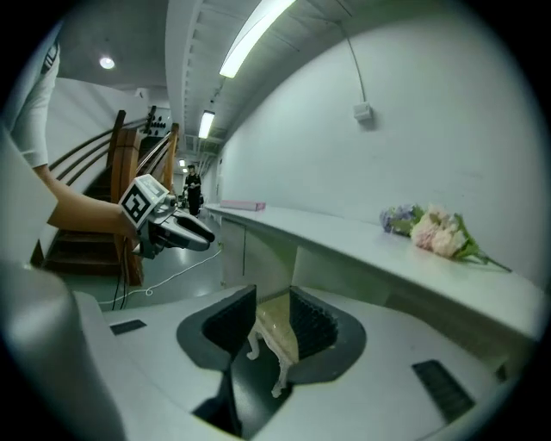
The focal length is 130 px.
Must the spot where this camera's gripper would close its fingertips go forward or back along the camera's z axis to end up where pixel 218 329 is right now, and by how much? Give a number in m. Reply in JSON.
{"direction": "back", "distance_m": 0.042}

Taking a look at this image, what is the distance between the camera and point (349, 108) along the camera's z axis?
54.4 cm

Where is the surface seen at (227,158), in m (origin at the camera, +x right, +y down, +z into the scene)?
(-1.052, -1.346, 2.605)

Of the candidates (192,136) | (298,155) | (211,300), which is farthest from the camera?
(192,136)

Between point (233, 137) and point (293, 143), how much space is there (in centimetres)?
205.8

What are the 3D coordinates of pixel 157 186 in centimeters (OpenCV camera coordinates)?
(-25.9, -7.4, 22.1)

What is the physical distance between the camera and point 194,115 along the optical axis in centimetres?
208.7

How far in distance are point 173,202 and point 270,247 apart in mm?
354

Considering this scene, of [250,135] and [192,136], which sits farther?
[192,136]

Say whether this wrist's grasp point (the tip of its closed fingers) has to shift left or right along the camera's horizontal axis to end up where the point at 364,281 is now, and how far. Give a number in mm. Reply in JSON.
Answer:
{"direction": "right", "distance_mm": 438}

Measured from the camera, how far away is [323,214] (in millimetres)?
727

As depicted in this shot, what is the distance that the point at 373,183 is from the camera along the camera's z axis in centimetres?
50.0

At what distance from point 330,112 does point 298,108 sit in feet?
1.19

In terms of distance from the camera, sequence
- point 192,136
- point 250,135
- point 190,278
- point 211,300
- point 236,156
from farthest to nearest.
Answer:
point 192,136, point 236,156, point 250,135, point 190,278, point 211,300

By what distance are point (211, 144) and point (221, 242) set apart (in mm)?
3989

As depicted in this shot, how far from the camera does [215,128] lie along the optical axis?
2.75 meters

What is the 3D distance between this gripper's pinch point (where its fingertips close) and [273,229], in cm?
14.0

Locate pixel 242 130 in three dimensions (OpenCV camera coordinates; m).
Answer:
(-0.572, -1.542, 1.941)

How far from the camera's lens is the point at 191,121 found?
2265 mm

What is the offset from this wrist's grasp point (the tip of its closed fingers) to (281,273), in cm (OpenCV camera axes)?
(3.4, 17.9, 43.6)

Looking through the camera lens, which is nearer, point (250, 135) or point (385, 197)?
point (385, 197)

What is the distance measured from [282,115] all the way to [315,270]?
1.34m

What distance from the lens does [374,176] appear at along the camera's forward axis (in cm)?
49.1

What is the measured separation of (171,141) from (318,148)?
3.04m

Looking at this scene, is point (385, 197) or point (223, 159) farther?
point (223, 159)

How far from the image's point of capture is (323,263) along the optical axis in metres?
0.74

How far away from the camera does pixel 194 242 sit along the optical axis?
0.24 metres
